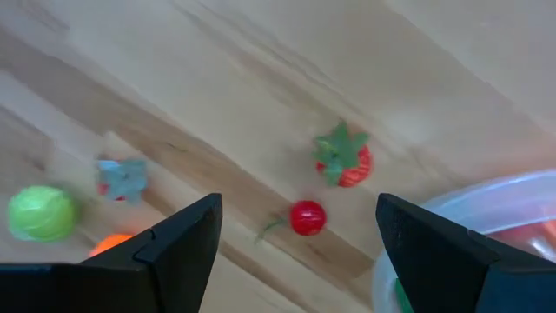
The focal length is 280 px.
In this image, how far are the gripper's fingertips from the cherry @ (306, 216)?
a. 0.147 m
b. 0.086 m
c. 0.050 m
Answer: b.
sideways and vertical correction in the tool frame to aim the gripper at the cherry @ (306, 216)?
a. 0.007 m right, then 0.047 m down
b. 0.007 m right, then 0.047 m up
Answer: a.
